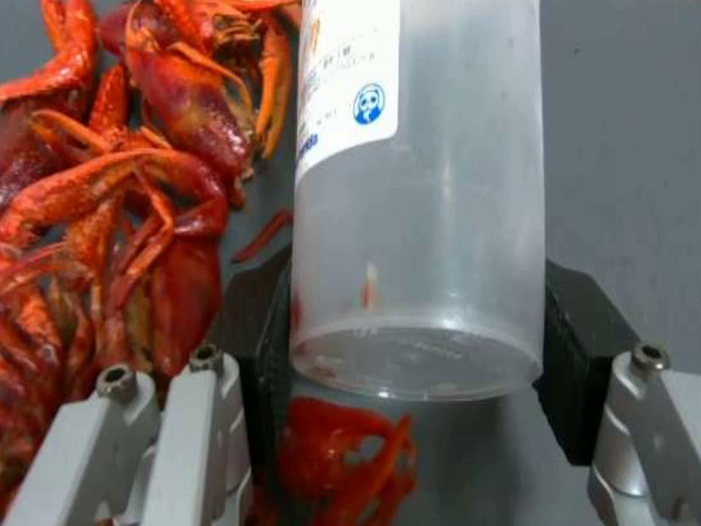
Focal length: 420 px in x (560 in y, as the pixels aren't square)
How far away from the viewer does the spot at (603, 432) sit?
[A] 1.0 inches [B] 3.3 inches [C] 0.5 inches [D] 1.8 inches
B
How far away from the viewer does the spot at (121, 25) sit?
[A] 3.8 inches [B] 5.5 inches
B
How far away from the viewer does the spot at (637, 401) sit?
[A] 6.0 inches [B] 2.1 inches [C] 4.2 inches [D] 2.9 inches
D
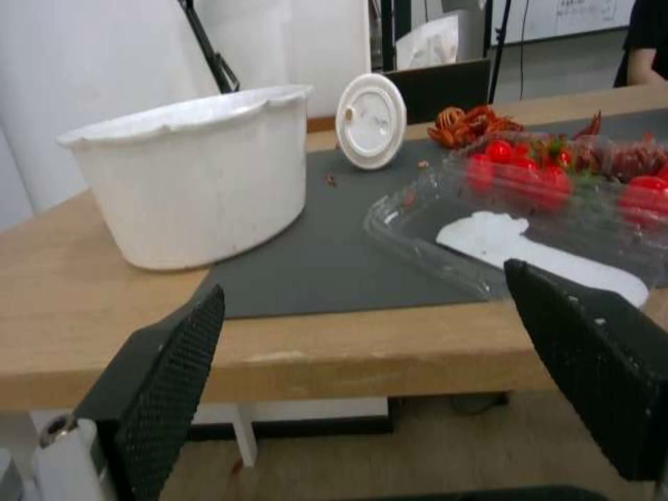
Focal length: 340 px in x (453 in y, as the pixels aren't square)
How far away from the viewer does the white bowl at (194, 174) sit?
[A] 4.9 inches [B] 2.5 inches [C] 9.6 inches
C
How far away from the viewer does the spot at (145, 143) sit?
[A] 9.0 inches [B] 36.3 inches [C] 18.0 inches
A
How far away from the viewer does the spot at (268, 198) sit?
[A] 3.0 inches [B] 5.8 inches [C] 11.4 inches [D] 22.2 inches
C
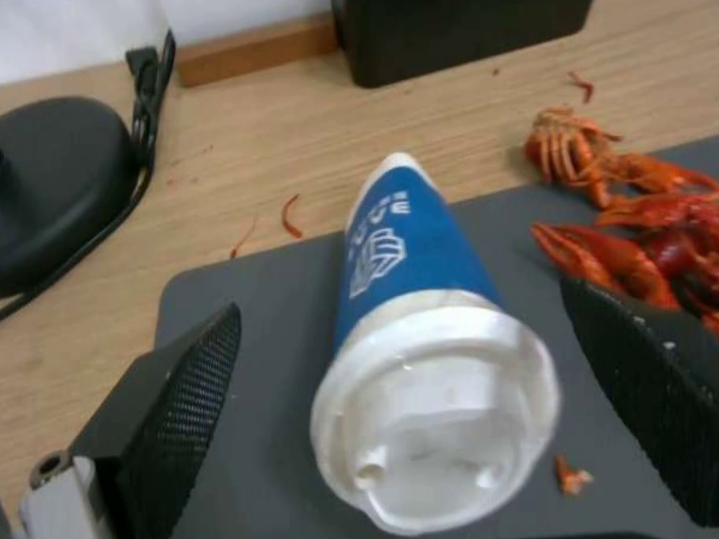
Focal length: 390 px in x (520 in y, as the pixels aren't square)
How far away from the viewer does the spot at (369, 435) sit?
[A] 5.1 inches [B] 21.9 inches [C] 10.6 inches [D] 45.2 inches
A
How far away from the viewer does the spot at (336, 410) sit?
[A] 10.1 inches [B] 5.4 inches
B
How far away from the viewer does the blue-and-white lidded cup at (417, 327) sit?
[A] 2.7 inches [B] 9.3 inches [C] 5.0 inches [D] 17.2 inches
C
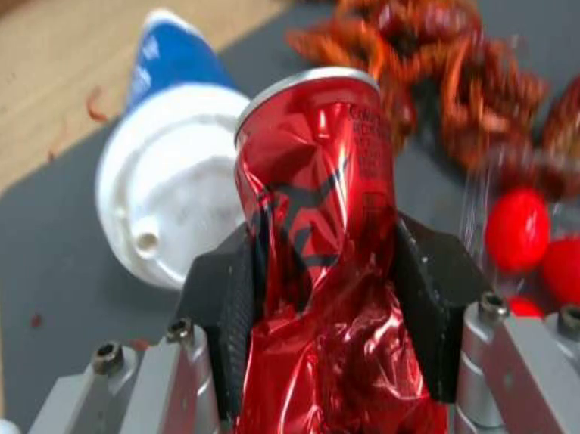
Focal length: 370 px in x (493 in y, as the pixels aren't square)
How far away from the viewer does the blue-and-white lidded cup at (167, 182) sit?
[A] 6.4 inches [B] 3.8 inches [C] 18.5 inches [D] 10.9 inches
A
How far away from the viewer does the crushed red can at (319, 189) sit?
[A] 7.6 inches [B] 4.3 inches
B
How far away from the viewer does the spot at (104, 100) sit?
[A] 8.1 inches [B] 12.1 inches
B
